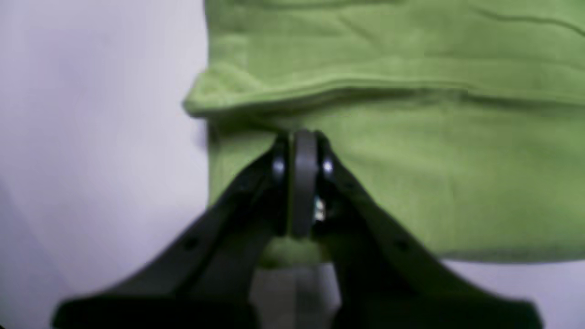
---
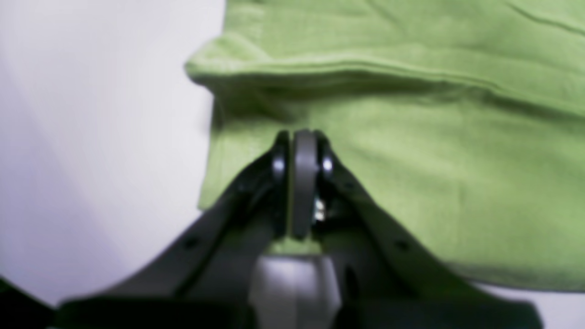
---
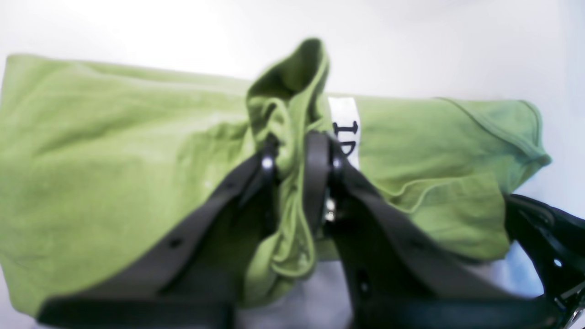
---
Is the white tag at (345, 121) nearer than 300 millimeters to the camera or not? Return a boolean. True
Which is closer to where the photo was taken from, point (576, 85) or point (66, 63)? Point (66, 63).
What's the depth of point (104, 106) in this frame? Roughly 139 millimeters.
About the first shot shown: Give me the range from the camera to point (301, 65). Roughly 128 millimeters.
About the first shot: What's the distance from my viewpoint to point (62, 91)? Roughly 134 millimeters.
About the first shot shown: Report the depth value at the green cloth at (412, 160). Roughly 130 millimeters.
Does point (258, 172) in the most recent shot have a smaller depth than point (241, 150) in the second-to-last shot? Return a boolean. True
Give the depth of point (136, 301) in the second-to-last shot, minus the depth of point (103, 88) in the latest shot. -99 millimeters.
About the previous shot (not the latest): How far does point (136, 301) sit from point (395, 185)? Roughly 120 millimeters.
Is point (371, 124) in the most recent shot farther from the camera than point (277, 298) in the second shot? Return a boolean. True
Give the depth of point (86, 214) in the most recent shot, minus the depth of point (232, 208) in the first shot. 59 millimeters.
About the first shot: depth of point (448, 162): Roughly 134 millimeters.
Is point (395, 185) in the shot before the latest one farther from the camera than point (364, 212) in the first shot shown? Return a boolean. True
